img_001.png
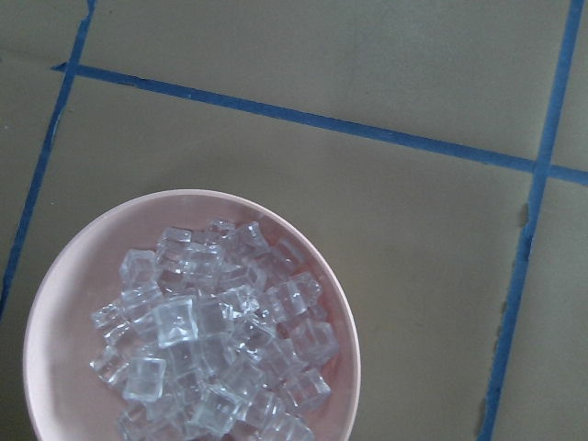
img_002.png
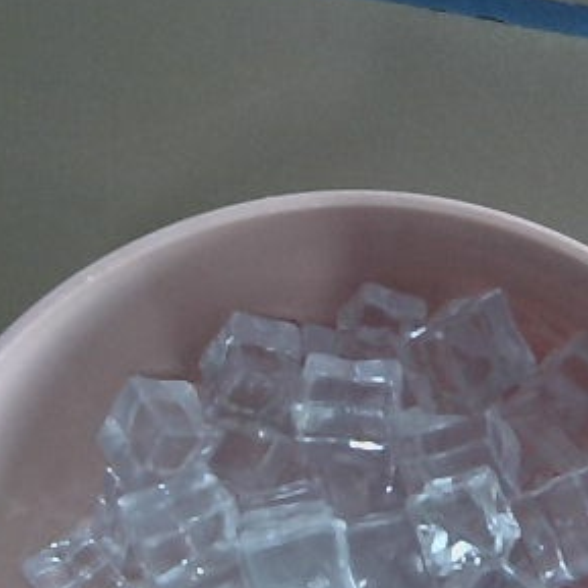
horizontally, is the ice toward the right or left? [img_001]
left

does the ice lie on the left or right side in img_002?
right

